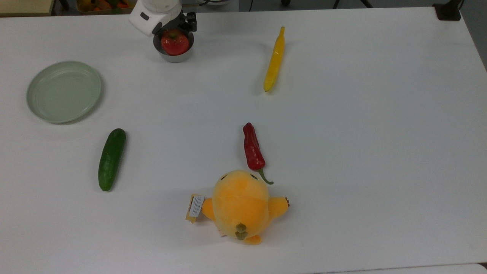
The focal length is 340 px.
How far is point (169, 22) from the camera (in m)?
0.817
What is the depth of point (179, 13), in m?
0.822
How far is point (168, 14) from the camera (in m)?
0.764
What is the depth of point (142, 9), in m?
0.758
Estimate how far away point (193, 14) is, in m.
0.883
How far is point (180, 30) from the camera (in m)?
0.907
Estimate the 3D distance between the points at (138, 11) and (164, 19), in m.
0.057
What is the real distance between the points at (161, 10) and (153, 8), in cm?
1.7
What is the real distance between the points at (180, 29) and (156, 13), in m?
0.149
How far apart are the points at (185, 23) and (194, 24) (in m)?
0.042
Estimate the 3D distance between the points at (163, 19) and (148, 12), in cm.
3.4
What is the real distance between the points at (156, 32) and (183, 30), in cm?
7.6
